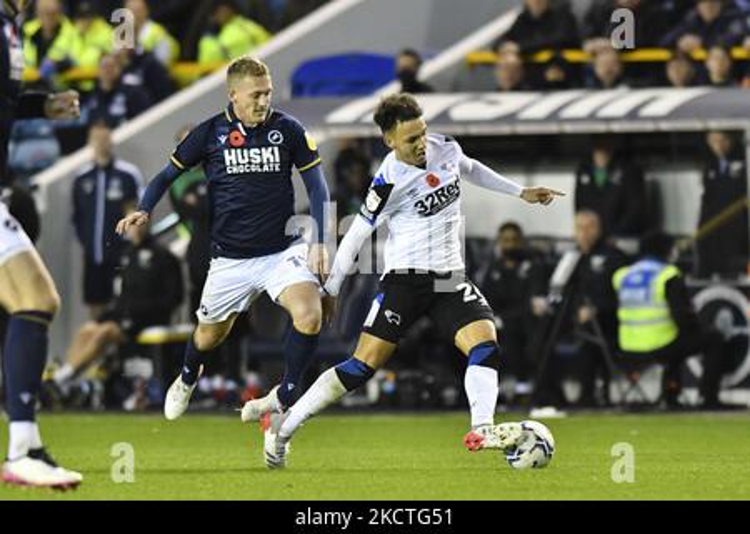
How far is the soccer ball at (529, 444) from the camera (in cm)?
1295.3
